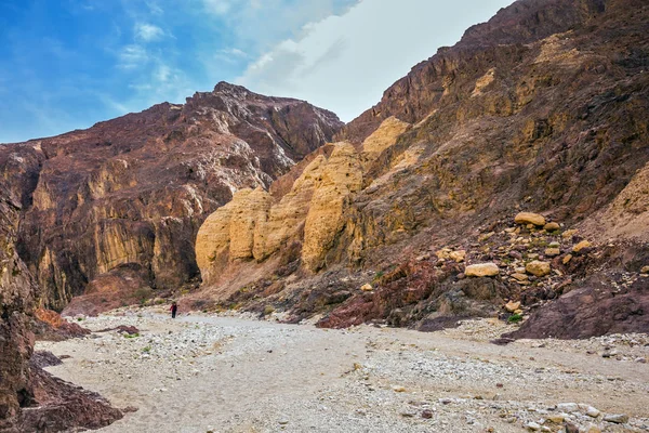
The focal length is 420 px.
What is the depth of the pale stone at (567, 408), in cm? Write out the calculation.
Edges: (555, 407), (578, 407)
Real span ≈ 33.7 cm
Span in pixels = 578 - 555 = 23 px
Distance from the camera = focal length * real span / span in pixels = 420 * 33.7 / 23 = 615.4 cm
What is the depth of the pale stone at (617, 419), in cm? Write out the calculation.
Edges: (602, 419), (628, 418)
Real span ≈ 34.3 cm
Span in pixels = sqrt((628 - 602)^2 + (419 - 418)^2) = 26 px
Distance from the camera = focal length * real span / span in pixels = 420 * 34.3 / 26 = 554.1 cm
